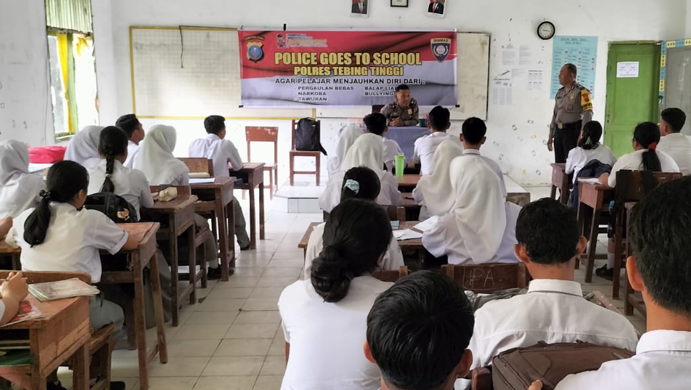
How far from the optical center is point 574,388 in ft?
3.40

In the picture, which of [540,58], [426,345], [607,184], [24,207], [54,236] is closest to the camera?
[426,345]

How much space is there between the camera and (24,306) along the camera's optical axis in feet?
7.43

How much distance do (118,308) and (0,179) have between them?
1259 millimetres

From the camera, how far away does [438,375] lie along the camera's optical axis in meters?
1.15

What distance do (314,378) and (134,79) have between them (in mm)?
7836

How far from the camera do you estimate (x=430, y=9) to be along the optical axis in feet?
29.0

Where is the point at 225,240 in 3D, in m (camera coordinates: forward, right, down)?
(5.16, -0.83, 0.32)

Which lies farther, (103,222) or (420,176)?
(420,176)

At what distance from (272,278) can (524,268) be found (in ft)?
9.36

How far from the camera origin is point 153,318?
4.15 metres

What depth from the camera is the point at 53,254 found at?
304 cm

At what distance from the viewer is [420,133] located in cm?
766

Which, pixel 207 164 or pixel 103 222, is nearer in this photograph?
pixel 103 222

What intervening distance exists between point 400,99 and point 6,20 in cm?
367

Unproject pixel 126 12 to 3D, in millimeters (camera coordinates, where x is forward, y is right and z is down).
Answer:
(9040, -2598, -2176)

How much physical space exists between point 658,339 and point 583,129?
499 centimetres

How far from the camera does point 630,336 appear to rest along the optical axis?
5.51 ft

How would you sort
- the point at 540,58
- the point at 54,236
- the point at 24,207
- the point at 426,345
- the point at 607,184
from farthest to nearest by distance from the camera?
the point at 540,58
the point at 607,184
the point at 24,207
the point at 54,236
the point at 426,345

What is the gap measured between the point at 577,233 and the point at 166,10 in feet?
25.7

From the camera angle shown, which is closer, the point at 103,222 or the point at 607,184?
the point at 103,222

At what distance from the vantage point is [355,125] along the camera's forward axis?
20.8ft

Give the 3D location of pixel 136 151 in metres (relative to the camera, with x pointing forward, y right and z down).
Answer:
(5.08, -1.41, -0.29)
